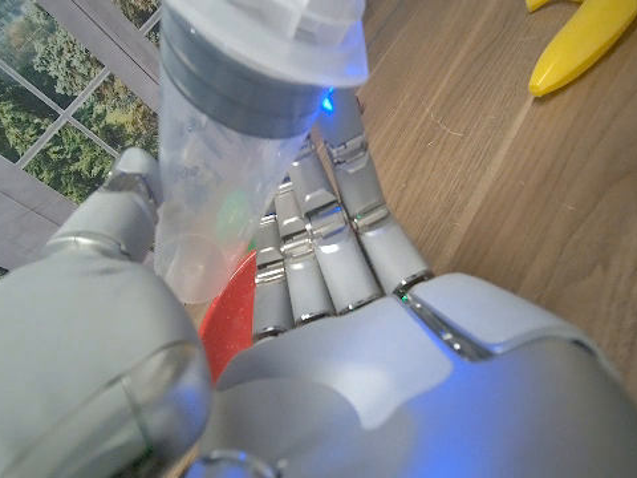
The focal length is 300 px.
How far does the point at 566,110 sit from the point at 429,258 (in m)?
0.144

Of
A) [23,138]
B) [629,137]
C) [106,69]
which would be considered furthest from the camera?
[106,69]

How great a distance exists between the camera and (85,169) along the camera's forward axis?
0.554 m

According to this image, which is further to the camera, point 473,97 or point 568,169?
point 473,97

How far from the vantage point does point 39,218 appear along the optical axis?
51.9cm

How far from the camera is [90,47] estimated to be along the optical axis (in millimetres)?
543

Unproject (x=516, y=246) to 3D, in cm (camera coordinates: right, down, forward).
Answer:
(12.5, 0.4, 19.4)

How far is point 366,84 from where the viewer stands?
1.669 feet

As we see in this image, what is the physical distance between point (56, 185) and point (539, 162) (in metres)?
0.714

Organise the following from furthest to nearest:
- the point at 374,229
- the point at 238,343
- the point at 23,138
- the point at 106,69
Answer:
the point at 106,69, the point at 23,138, the point at 238,343, the point at 374,229

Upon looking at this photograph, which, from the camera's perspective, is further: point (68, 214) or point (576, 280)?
point (68, 214)

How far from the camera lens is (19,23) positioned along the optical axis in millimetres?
481

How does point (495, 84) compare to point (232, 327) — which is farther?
point (495, 84)

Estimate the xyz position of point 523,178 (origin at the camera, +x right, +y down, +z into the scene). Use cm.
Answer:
(14.6, -4.0, 22.1)

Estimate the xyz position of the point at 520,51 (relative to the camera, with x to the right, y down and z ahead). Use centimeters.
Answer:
(20.1, -17.2, 30.9)

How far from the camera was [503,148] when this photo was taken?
0.818 feet

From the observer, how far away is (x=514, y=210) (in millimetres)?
210

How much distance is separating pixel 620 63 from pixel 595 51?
0.019 meters

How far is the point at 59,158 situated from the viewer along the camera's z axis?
528 millimetres

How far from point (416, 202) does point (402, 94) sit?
7.92 inches

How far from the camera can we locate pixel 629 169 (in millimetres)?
182

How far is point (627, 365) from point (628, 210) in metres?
0.081

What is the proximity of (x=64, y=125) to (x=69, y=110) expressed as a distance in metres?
0.027
